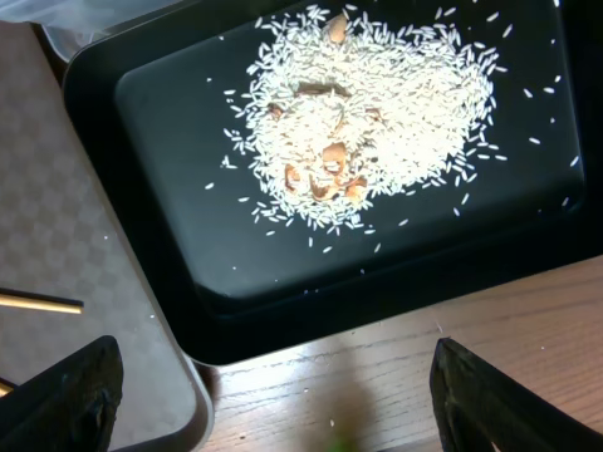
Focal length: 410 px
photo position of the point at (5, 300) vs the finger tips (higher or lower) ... higher
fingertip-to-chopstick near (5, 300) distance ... 260 millimeters
